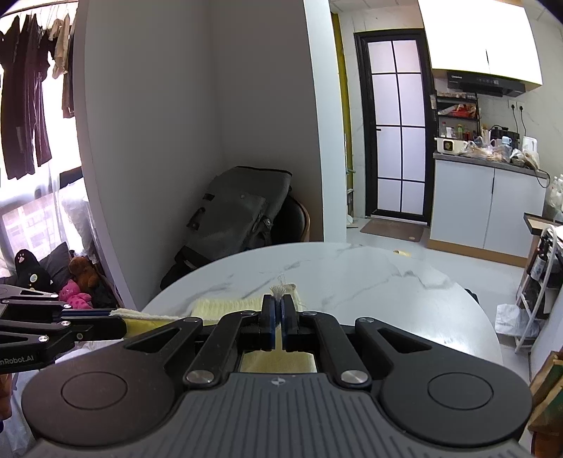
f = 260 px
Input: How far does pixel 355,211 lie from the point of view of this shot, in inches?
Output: 102.2
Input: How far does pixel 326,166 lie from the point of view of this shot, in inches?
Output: 36.2
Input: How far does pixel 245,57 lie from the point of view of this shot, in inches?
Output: 32.7
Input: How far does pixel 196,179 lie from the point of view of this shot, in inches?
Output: 40.3
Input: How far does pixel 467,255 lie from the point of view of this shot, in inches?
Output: 65.2
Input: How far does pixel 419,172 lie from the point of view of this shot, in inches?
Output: 83.8
